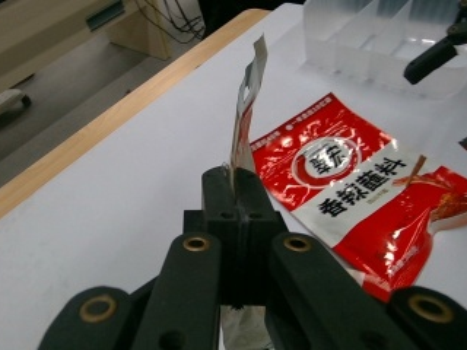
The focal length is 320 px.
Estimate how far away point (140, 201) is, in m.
0.401
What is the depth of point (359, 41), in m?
0.518
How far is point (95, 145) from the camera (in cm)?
49.2
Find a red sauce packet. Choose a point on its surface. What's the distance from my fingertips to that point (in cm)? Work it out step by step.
Where the fingertips would meet: pixel (222, 195), depth ≈ 11.4 cm
Red sauce packet: pixel (333, 166), depth ≈ 37.0 cm
Forward = object depth - fingertip depth = 37.0 - 11.4 = 25.6 cm
Right of the fingertips ≈ 15.2 cm
Down from the fingertips ≈ -1.7 cm
Distance = sqrt(forward^2 + right^2 + down^2) = sqrt(25.6^2 + 15.2^2 + (-1.7)^2) = 29.8 cm
